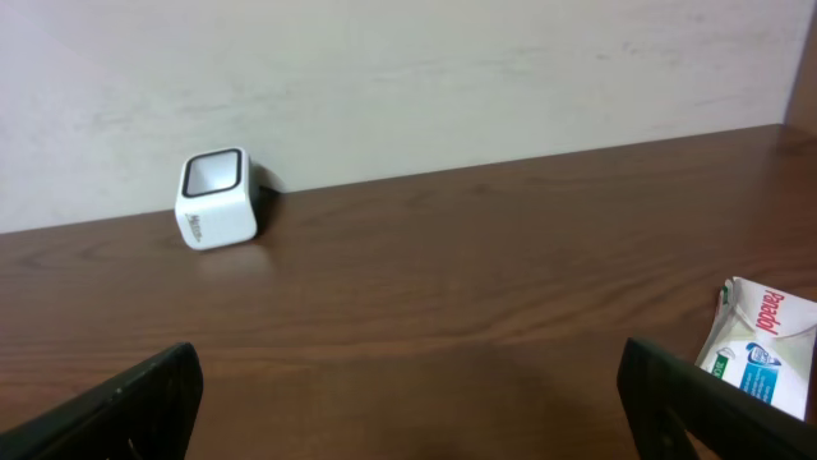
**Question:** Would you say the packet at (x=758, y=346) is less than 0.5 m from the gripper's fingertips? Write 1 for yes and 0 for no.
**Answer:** 1

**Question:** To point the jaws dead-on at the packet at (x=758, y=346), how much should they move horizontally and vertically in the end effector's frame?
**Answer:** 0.214 m right and 0.098 m down

